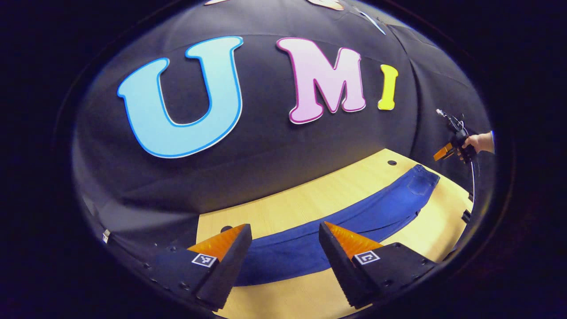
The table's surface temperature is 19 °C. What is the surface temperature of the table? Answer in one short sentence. The table's surface temperature is 19 °C.
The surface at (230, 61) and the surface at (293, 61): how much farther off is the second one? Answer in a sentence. Relative to the surface at (230, 61), the surface at (293, 61) is further back by 50 mm.
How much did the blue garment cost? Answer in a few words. Can't tell from the photo.
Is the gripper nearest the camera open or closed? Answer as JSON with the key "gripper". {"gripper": "open"}
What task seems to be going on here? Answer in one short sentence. Someone seems to be using hand-held grippers to handle or fold a piece of clothing on a table.
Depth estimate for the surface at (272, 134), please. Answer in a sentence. Seen from the camera, the surface at (272, 134) lies at a depth of 354 mm.
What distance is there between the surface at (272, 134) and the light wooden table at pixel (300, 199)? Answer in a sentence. Measured point to point, the surface at (272, 134) and the light wooden table at pixel (300, 199) are 300 mm apart.
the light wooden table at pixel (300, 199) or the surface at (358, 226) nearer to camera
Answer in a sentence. In the depth comparison of the light wooden table at pixel (300, 199) and the surface at (358, 226), the closer one is the surface at (358, 226).
